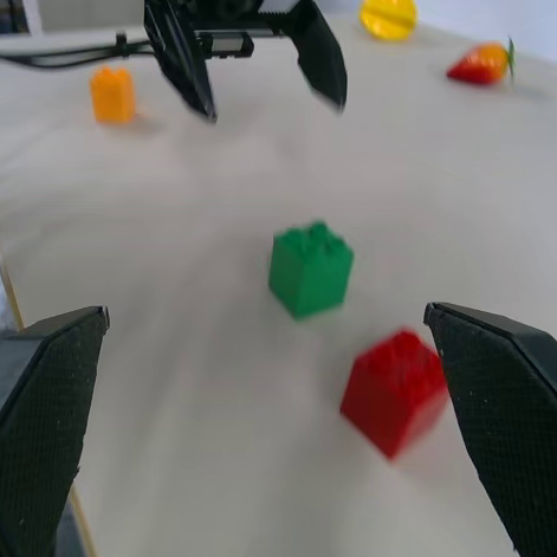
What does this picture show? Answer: Robot gripper fingers frame a pale tabletop with red, green and orange toy blocks, a toy strawberry, a yellow object and another dark gripper at the top.
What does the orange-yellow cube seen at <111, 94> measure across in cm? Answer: About 3.9 cm
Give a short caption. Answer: Robot grippers over colourful toy blocks
